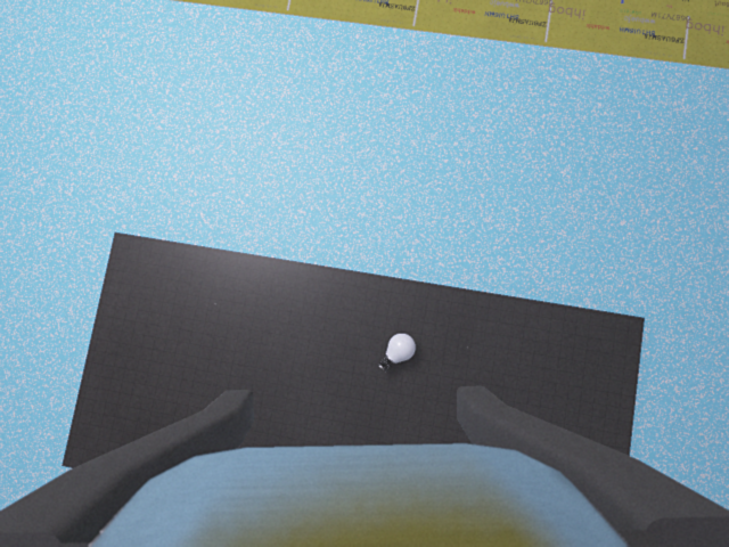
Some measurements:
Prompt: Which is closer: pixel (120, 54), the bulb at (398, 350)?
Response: The bulb at (398, 350).

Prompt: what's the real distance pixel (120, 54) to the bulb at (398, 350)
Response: Roughly 17.3 in.

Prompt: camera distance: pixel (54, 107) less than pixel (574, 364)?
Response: No.

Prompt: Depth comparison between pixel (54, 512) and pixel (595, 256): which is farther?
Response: Pixel (595, 256).

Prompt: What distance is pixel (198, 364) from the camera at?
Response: Roughly 18.9 in.

